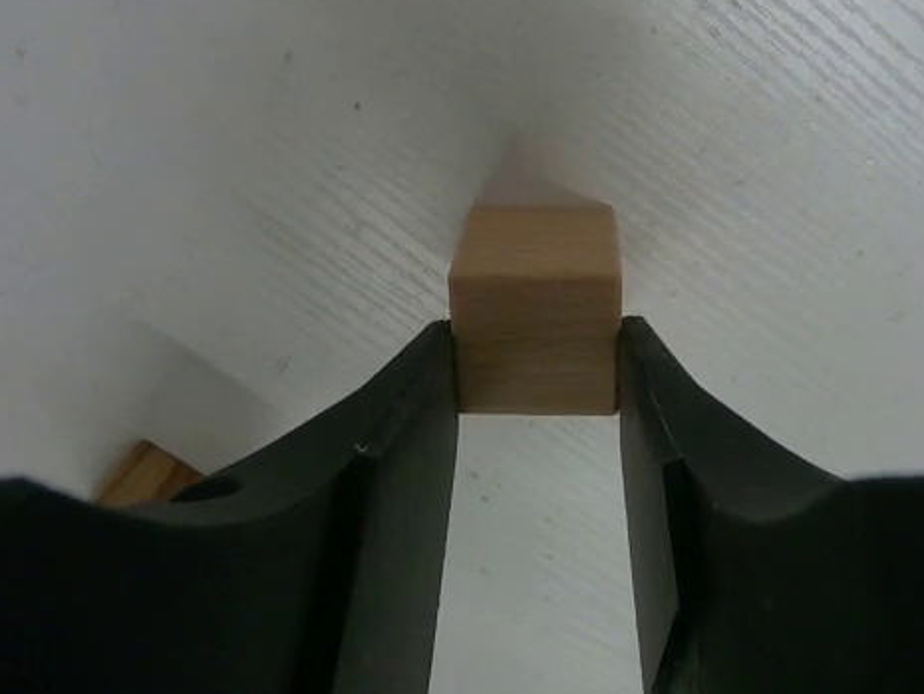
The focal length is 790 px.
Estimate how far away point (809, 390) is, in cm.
17.6
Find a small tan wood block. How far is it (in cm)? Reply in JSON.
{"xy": [535, 307], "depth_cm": 13.7}
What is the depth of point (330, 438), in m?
0.090
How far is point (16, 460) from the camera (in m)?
0.189
